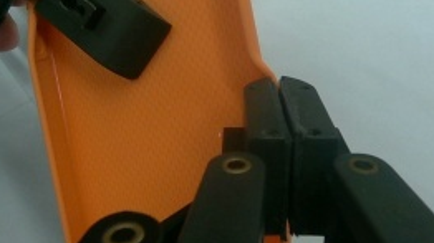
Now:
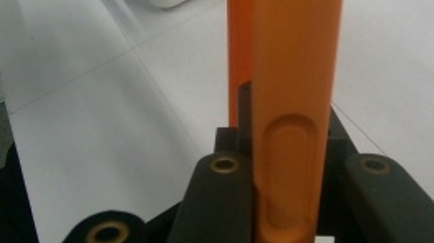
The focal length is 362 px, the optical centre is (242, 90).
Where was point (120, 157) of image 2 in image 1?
[19, 218]
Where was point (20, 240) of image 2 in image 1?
out of view
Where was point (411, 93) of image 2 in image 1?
hidden
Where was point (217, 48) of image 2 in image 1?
hidden
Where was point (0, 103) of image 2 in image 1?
out of view
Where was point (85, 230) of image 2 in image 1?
on the gripper
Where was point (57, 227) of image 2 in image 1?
out of view
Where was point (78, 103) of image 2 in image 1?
out of view
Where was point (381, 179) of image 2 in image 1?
on the gripper
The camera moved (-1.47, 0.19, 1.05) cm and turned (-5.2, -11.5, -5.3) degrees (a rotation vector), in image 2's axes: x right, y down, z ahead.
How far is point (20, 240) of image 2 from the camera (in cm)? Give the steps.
Same point in image 1: out of view, so can't triangulate
Depth by eye: about 24.0 cm
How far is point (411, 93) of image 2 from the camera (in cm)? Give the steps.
Same point in image 1: hidden, so can't triangulate
Depth by eye: about 23.8 cm
